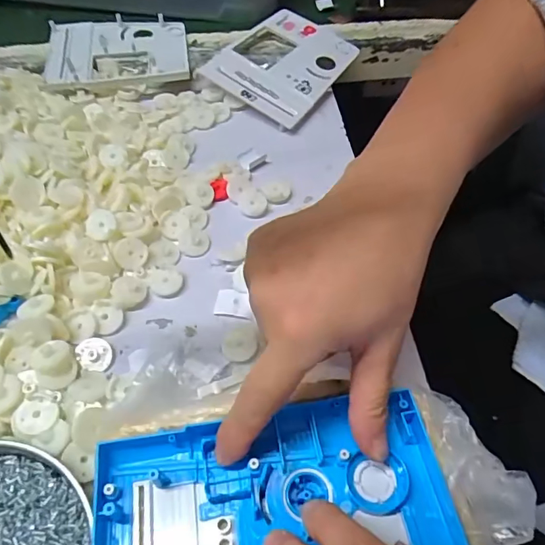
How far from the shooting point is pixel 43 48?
511 mm

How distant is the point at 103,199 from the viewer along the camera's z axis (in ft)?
1.181

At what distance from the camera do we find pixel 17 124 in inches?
15.78

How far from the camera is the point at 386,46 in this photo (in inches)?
20.39

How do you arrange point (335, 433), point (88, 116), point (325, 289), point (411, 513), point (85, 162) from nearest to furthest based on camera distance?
point (325, 289), point (411, 513), point (335, 433), point (85, 162), point (88, 116)

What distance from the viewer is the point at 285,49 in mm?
494

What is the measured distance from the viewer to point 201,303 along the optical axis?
332 millimetres

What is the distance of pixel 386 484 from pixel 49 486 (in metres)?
0.174

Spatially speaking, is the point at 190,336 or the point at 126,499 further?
the point at 190,336

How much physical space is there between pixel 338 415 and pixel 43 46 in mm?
504

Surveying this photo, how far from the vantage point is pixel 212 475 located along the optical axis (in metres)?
0.235

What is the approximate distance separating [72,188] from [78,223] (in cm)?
2.9

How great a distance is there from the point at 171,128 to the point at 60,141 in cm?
9.6

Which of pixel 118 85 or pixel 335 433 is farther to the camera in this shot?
pixel 118 85

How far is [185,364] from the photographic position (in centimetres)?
29.2

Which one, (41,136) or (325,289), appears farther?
(41,136)

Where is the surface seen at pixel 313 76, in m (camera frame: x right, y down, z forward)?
(0.041, -0.195, 0.463)

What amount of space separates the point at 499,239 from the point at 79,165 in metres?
0.762

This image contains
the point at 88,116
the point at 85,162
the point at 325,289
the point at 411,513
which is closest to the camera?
the point at 325,289

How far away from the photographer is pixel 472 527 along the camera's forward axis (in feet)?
0.698

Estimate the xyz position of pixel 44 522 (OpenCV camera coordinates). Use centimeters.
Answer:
(-11.6, 12.7, 23.9)

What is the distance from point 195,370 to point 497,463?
0.174 m

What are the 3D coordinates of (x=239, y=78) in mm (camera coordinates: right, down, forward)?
(-32, -188, 453)
